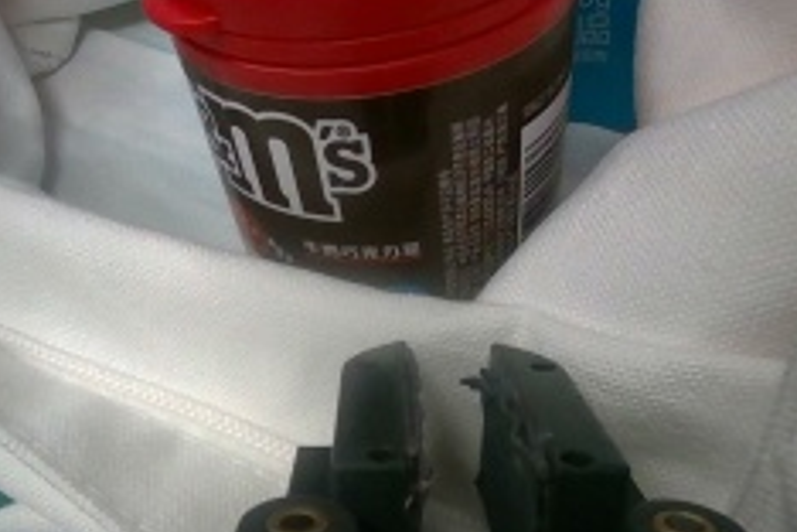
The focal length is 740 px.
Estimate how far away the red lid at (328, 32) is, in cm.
9.8
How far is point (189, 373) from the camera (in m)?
0.107
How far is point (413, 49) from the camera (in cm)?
9.2
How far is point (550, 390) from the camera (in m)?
0.085
